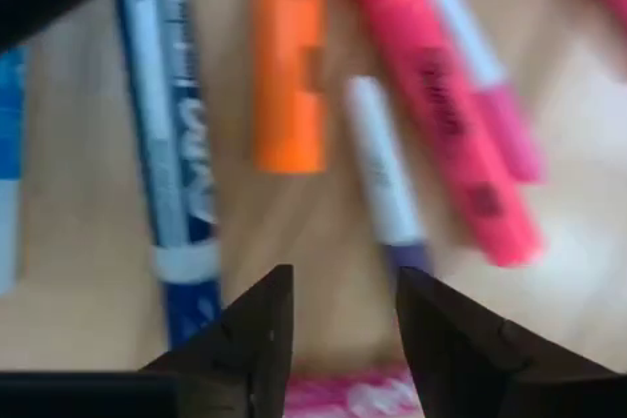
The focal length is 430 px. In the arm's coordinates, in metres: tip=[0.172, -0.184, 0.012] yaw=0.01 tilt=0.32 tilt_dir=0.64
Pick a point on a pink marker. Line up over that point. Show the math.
Pink marker: at (346, 397)
Going straight down, the gripper lands at: (319, 259)
Gap right in the picture ≈ 0.006 m
Gap up in the picture ≈ -0.041 m
Picture right, in the arm's axes = (cos(yaw), sin(yaw)) = (cos(0.01), sin(0.01)) = (1.000, 0.010)
Picture up, in the arm's axes = (-sin(yaw), cos(yaw)) = (-0.010, 1.000)
Move = gap right × picture right + gap up × picture up = 0.006 × (1.000, 0.010) + (-0.041) × (-0.010, 1.000) = (0.006, -0.041) m
Target = tip + move = (0.172, -0.184) + (0.006, -0.041) = (0.178, -0.225) m
Distance to move = √(0.006² + (-0.041)²) = 0.041 m
Lined up already (within 0.02 m)? 0.041 ≥ 0.02, so no
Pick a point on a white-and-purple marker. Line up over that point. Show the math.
White-and-purple marker: at (380, 183)
Going straight down, the gripper lands at: (319, 259)
Gap right in the picture ≈ 0.016 m
Gap up in the picture ≈ 0.025 m
Picture right, in the arm's axes = (cos(yaw), sin(yaw)) = (cos(0.01), sin(0.01)) = (1.000, 0.010)
Picture up, in the arm's axes = (-sin(yaw), cos(yaw)) = (-0.010, 1.000)
Move = gap right × picture right + gap up × picture up = 0.016 × (1.000, 0.010) + 0.025 × (-0.010, 1.000) = (0.016, 0.025) m
Target = tip + move = (0.172, -0.184) + (0.016, 0.025) = (0.188, -0.159) m
Distance to move = √(0.016² + 0.025²) = 0.030 m
Lined up already (within 0.02 m)? 0.030 ≥ 0.02, so no
